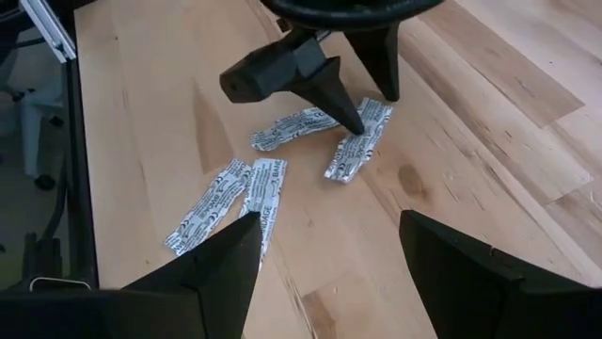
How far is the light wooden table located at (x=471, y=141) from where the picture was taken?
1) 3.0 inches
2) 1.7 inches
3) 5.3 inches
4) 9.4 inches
4
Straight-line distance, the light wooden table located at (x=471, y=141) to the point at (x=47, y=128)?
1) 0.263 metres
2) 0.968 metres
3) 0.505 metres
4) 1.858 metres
4
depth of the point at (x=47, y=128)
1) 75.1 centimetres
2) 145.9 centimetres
2
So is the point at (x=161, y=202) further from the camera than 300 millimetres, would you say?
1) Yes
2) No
2
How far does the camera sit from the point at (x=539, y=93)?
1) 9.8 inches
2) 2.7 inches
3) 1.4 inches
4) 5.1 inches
1
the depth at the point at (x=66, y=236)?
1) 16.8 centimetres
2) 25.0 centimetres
2
